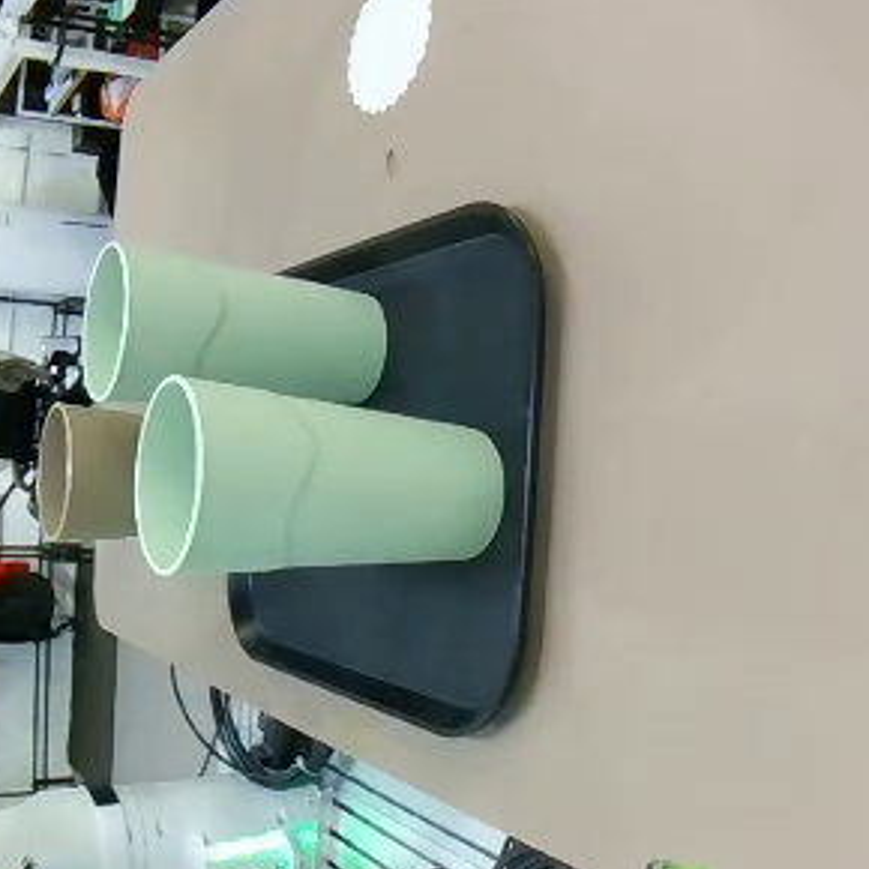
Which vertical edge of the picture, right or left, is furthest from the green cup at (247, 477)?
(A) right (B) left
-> (A)
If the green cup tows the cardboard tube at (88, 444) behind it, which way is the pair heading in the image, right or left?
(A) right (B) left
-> (A)
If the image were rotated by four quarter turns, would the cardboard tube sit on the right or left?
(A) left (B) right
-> (A)
